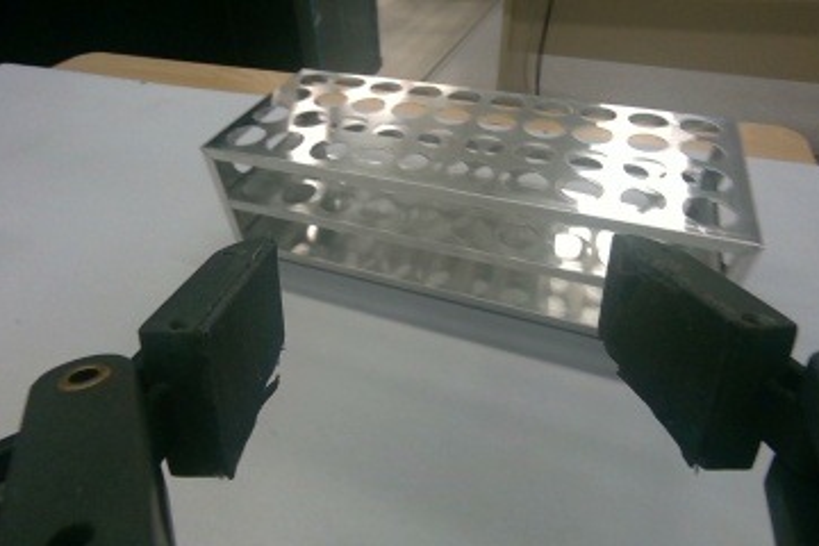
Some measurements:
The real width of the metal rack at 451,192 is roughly 4.5 inches.
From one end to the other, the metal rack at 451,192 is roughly 9.5 inches.
